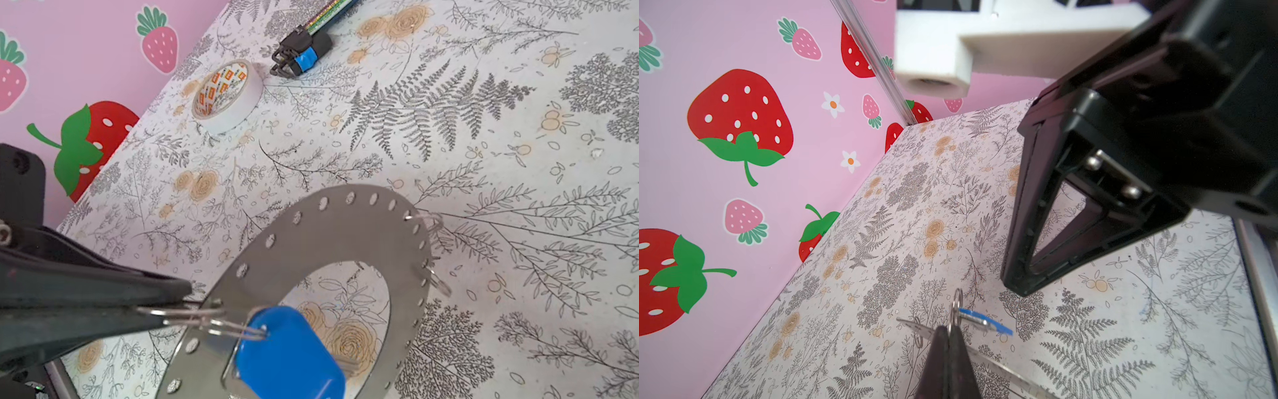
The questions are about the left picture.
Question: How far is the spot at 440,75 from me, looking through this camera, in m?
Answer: 0.376 meters

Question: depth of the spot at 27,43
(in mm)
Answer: 566 millimeters

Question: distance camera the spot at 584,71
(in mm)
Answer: 311 millimeters

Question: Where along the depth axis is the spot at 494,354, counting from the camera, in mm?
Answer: 236 millimeters

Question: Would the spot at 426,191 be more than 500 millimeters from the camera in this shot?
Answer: no

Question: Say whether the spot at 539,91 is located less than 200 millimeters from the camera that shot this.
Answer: no

